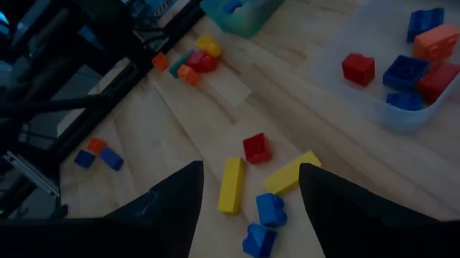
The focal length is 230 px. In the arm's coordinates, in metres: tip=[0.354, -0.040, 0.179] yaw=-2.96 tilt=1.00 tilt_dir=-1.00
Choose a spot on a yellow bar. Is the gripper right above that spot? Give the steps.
Yellow bar: pixel (230, 185)
Going straight down, the gripper lands at: (333, 224)
Offset right in the picture: about -0.116 m
Offset up in the picture: about 0.055 m
Picture right, in the arm's axes = (cos(yaw), sin(yaw)) = (cos(-2.96), sin(-2.96)) = (-0.984, -0.181)
Picture up, in the arm's axes = (-sin(yaw), cos(yaw)) = (0.181, -0.984)
Move = offset right * picture right + offset up * picture up = -0.116 * (-0.984, -0.181) + 0.055 * (0.181, -0.984) = (0.124, -0.033) m
Goal = tip + move = (0.354, -0.040) + (0.124, -0.033) = (0.478, -0.073) m
Length of the move = sqrt(0.124^2 + (-0.033)^2) = 0.128 m
Lined up (within 0.02 m)? 0.128 >= 0.02, so no
